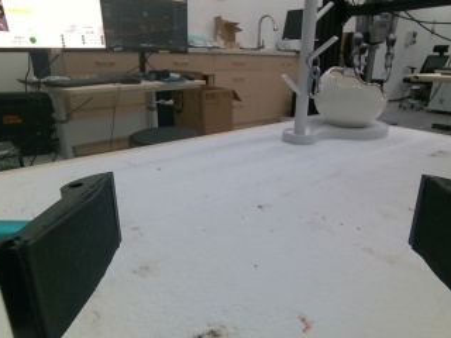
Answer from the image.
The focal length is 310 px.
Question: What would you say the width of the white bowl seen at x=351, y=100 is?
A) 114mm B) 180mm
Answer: A

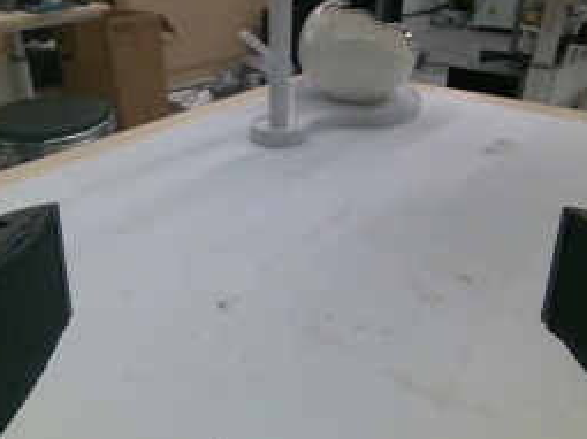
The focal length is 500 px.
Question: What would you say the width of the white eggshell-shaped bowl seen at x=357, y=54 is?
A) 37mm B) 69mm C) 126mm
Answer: C

